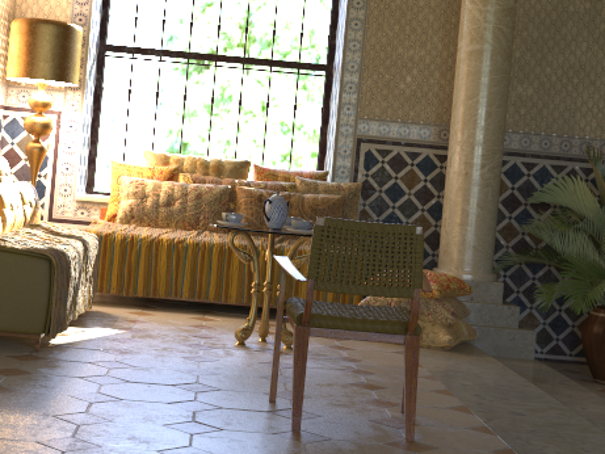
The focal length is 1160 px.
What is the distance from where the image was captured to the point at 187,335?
994 cm

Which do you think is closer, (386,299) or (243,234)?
(243,234)

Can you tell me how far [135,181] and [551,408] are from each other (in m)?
5.59

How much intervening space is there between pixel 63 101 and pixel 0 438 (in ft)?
24.7

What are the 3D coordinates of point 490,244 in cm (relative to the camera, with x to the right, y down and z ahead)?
(196, 18, 1228)

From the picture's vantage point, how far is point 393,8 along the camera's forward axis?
1295cm

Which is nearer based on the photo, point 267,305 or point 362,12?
point 267,305

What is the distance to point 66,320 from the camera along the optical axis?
349 inches

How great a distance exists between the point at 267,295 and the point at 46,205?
3.93 meters

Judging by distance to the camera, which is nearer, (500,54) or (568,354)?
(500,54)

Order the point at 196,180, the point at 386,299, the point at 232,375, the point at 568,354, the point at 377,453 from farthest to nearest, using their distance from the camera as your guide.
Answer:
1. the point at 568,354
2. the point at 196,180
3. the point at 386,299
4. the point at 232,375
5. the point at 377,453

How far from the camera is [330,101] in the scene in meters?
13.9

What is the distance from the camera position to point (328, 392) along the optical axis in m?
7.84

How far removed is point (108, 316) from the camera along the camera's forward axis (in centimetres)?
1066

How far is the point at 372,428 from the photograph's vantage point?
6.82 m

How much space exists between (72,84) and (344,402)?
235 inches

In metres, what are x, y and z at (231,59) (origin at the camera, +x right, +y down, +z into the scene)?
(-0.85, -2.00, 13.78)

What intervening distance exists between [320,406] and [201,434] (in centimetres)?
130

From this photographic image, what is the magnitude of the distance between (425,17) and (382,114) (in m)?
1.19

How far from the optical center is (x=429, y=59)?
13008 mm

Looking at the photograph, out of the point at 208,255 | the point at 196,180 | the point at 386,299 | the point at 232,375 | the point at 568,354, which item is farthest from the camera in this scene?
the point at 568,354

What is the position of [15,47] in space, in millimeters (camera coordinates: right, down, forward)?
(-2923, -1821, 11650)

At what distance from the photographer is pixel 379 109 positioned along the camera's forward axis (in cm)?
1299
